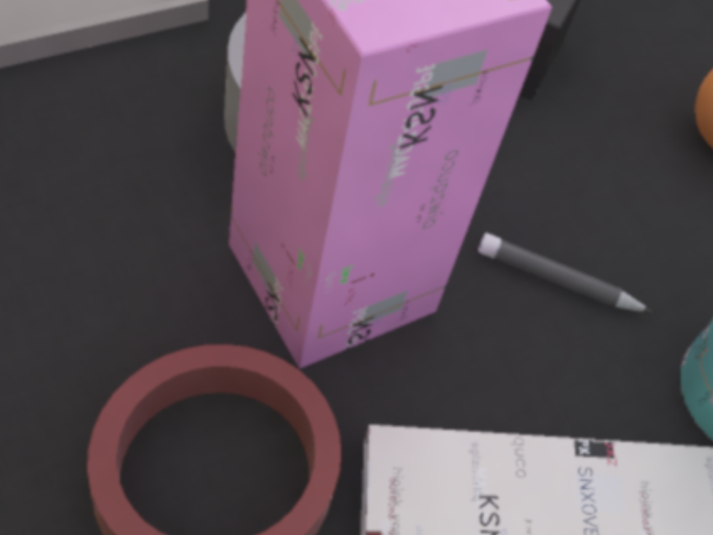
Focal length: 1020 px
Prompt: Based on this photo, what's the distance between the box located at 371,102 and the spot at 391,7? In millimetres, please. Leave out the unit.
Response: 31

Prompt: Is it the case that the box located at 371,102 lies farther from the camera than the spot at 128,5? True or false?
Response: false

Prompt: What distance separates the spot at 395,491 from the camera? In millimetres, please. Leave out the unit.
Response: 427

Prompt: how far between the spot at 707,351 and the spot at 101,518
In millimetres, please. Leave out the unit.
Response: 270

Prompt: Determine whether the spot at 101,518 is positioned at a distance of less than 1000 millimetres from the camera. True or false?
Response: true

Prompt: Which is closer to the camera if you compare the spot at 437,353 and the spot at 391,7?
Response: spot at 391,7

